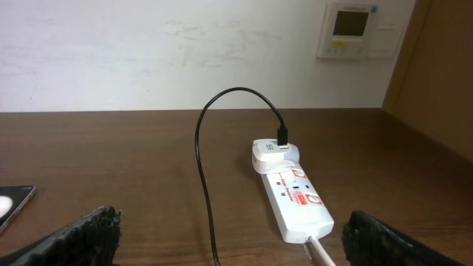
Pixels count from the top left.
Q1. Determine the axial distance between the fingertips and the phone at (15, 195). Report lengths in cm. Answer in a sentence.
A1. Counting only the direction the gripper points, the phone at (15, 195) is ahead of the jaw tips by 18.5 cm.

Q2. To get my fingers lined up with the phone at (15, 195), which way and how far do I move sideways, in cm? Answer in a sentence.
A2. Laterally, the phone at (15, 195) lies away from the gripper tips by 29.9 cm left.

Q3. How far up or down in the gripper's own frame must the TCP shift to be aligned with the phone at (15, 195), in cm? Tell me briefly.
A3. Move 14.1 cm down.

